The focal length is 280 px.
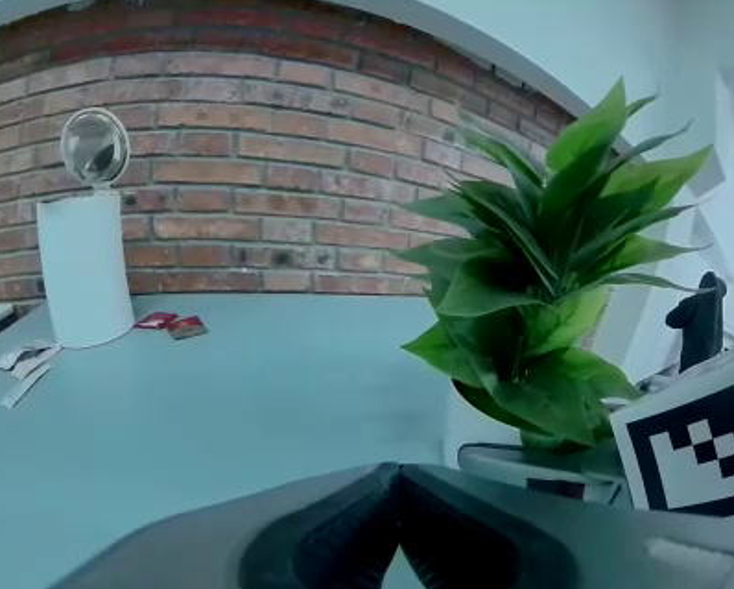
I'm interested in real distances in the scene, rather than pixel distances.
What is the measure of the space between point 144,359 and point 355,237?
1.610ft

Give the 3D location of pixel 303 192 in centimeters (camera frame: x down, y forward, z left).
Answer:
(-22.4, 60.4, 14.0)

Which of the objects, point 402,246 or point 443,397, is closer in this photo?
point 443,397

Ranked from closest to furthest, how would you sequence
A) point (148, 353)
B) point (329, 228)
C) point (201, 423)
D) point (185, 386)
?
point (201, 423), point (185, 386), point (148, 353), point (329, 228)

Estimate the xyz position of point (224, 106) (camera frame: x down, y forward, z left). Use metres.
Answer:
(-0.390, 0.500, 0.294)

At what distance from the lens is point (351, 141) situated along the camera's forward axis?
0.599 metres

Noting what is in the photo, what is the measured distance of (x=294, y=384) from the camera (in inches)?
12.60

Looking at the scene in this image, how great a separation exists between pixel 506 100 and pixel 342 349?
0.811 meters

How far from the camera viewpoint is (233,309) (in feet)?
1.717

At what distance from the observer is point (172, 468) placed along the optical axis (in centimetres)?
18.3

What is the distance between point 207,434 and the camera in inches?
8.90

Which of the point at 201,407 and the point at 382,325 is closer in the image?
the point at 201,407

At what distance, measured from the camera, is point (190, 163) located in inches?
20.21

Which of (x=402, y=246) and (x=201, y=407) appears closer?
(x=201, y=407)

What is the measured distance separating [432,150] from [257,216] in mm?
445

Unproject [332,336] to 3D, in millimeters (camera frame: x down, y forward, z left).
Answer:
(70, 460, 58)

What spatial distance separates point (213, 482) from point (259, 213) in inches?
20.91

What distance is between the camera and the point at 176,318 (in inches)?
17.69

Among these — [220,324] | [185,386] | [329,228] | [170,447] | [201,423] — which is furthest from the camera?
[329,228]

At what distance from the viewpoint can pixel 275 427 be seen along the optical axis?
25.0cm

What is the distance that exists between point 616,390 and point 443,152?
68.3cm

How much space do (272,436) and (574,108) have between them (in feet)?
3.535

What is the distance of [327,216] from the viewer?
0.634m
